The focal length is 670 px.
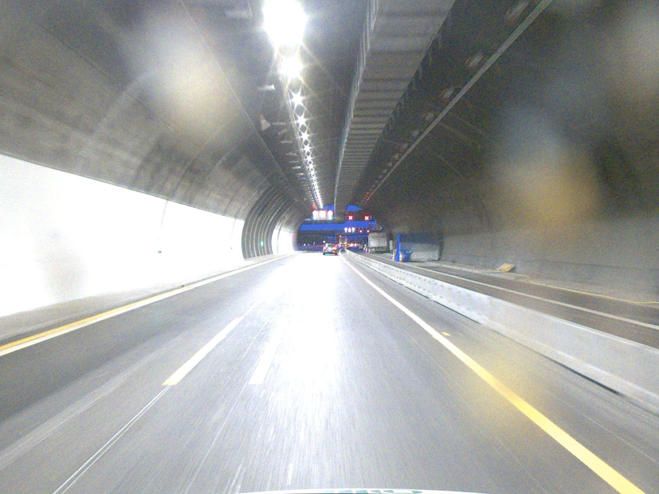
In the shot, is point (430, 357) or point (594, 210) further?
point (594, 210)

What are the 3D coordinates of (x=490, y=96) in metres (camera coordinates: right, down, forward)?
(6.35, -5.67, 26.10)

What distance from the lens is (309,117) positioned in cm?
3433

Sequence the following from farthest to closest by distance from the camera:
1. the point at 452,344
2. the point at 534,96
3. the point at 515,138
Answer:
the point at 515,138 > the point at 534,96 > the point at 452,344

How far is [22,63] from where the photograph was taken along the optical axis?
11.6 m

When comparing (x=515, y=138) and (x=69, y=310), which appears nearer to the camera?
(x=69, y=310)

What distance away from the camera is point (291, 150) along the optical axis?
139 ft

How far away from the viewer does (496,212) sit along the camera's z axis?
129ft

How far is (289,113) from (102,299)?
1622cm

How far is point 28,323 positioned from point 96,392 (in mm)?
5773

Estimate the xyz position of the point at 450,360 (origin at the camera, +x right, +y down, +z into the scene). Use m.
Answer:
(1.61, 1.44, 8.81)

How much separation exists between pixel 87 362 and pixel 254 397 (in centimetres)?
308

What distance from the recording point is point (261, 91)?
24.4 meters

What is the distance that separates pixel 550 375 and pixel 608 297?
13152mm

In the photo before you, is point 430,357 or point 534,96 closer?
point 430,357

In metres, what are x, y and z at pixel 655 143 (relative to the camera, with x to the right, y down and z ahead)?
(9.50, -2.89, 19.28)

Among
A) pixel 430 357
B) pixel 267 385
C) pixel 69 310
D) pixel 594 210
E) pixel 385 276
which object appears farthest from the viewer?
pixel 385 276

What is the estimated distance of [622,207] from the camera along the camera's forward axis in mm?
22939

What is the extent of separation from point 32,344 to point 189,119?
13331mm

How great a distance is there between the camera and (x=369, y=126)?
96.1 feet

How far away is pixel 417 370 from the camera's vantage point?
8.03 metres

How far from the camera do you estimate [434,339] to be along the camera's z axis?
10618mm

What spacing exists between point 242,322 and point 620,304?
10245mm
